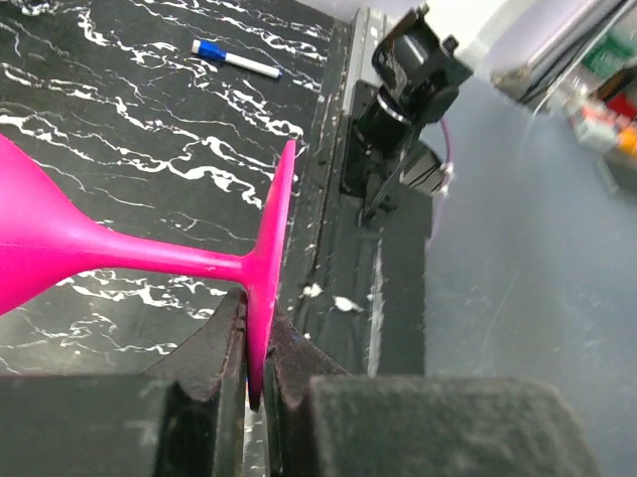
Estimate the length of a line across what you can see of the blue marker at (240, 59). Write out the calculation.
Actual span ≈ 11.0 cm
Edge pixels: (193, 46), (281, 71)
Apparent span = √((281 − 193)² + (71 − 46)²) = 91 px
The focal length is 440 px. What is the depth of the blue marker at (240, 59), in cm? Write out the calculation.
Depth = focal length × actual span / apparent span = 440 × 11.0 / 91 = 53.2 cm
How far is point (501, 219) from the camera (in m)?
0.537
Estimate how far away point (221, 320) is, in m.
0.111
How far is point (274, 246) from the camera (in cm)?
10.2
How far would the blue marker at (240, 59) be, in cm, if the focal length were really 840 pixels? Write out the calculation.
Depth = focal length × actual span / apparent span = 840 × 11.0 / 91 = 101.5 cm
